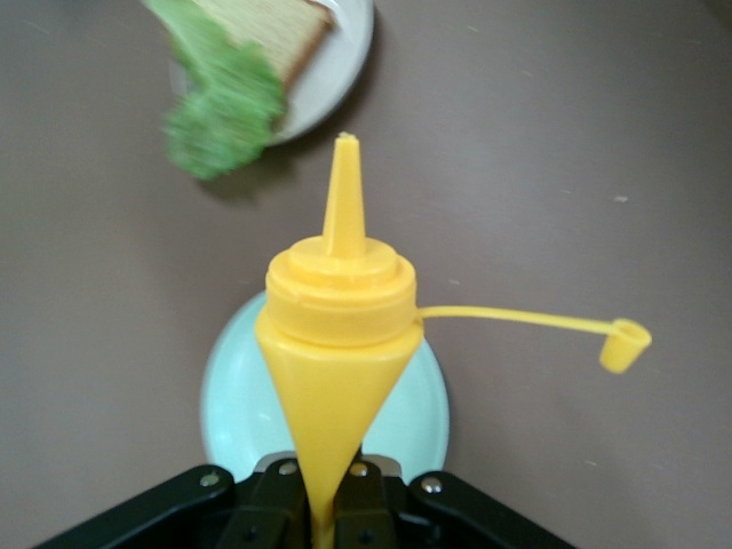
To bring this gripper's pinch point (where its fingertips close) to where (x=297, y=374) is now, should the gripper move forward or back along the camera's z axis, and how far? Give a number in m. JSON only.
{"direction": "back", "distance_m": 0.061}

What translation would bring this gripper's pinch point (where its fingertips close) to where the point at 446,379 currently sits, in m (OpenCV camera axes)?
(0.067, 0.015, 0.157)

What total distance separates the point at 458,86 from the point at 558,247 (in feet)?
0.495

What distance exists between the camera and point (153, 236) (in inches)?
17.27

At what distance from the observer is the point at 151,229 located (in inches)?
17.37

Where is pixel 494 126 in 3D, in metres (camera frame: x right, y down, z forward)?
(0.096, -0.114, 0.336)

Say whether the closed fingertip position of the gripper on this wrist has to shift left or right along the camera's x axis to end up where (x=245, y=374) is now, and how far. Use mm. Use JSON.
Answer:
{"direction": "left", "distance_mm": 92}

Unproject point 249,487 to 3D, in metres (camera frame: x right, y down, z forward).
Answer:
(-0.031, 0.055, 0.115)

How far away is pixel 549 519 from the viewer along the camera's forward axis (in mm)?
285

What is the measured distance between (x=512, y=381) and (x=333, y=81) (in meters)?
0.282

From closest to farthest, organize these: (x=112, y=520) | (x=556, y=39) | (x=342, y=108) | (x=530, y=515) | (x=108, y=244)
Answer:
(x=112, y=520), (x=530, y=515), (x=556, y=39), (x=342, y=108), (x=108, y=244)

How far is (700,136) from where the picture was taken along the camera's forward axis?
28.7cm

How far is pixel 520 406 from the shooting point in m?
0.301

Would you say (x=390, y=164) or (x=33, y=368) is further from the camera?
(x=33, y=368)

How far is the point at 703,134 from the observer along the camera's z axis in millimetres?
287

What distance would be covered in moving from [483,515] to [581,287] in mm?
238

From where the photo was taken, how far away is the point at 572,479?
284 millimetres

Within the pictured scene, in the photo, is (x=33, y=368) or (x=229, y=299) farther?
(x=33, y=368)

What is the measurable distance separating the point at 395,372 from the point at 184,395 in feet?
1.145

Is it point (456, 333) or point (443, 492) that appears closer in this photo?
point (443, 492)

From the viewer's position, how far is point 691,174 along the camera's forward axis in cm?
28.6

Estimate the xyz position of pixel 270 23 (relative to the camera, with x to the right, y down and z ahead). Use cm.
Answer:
(-8.6, -22.2, 38.5)

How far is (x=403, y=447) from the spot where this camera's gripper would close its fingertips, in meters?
0.171

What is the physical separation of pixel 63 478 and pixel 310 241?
47.9 cm

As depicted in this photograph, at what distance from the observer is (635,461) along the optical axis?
0.898 feet

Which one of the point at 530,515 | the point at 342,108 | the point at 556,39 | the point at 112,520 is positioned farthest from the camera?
the point at 342,108

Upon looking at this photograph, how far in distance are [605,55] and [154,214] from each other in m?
0.417
